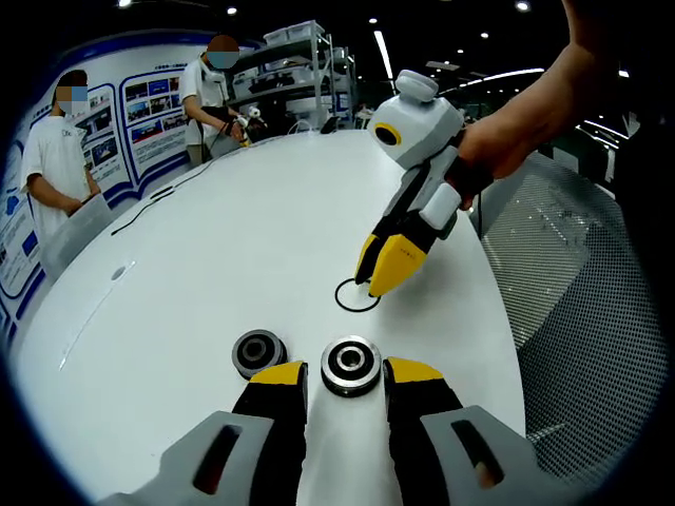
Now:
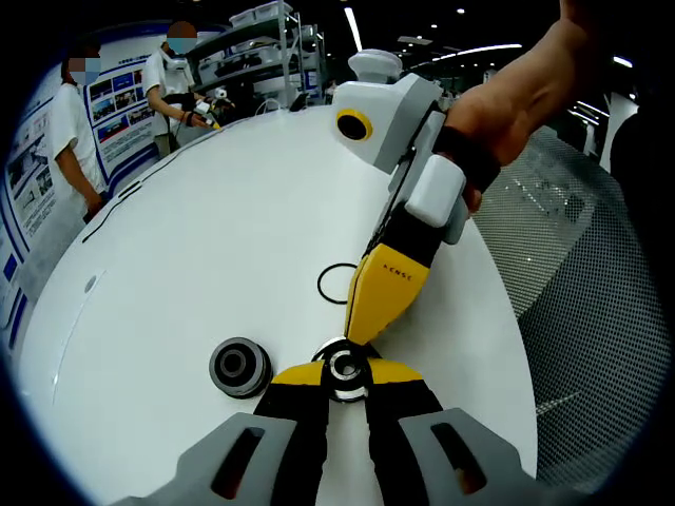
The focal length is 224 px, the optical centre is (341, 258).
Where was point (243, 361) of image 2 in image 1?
[263, 348]
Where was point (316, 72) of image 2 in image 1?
[347, 94]
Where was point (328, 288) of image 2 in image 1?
[344, 298]
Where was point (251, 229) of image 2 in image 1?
[280, 240]
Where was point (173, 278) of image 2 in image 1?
[204, 276]
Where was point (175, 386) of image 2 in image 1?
[194, 367]
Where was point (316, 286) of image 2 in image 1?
[334, 295]
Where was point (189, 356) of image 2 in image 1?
[212, 343]
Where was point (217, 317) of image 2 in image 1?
[243, 312]
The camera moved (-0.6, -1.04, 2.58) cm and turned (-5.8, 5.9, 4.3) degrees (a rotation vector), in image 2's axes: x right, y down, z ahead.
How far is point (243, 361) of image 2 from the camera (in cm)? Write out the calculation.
In image 1: (263, 348)
Lens distortion: too large to triangulate
Depth by eye ≈ 12.2 cm
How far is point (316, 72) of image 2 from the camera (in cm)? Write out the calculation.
In image 1: (347, 94)
Lens distortion: too large to triangulate
Depth by eye ≈ 245.1 cm
